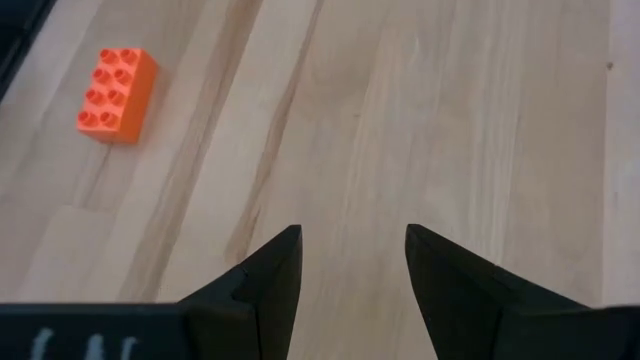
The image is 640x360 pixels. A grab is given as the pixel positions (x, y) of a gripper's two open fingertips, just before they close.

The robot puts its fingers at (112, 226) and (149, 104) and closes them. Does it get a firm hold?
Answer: No

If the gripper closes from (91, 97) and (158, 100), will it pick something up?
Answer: Yes

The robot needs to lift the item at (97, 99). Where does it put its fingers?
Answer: [[80, 104], [166, 107]]

